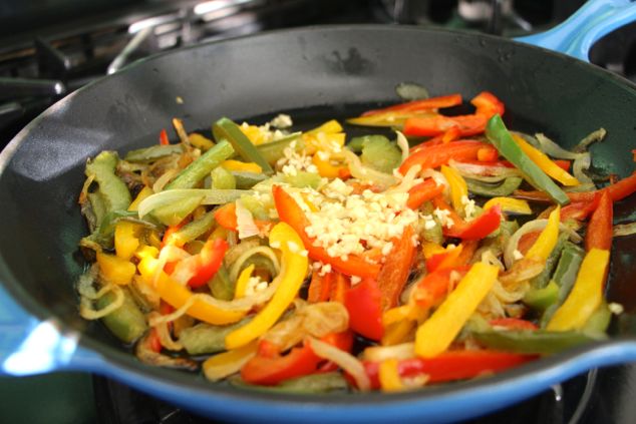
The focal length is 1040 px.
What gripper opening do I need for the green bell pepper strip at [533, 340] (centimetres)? 0.9 centimetres
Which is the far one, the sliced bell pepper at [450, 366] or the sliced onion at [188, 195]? The sliced onion
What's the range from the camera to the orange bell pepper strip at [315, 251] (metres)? 0.475 metres
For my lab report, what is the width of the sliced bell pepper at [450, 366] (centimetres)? 1.1 centimetres
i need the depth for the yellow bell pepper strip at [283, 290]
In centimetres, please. 45.3 centimetres
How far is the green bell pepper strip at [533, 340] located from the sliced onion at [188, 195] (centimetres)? 18.6 centimetres
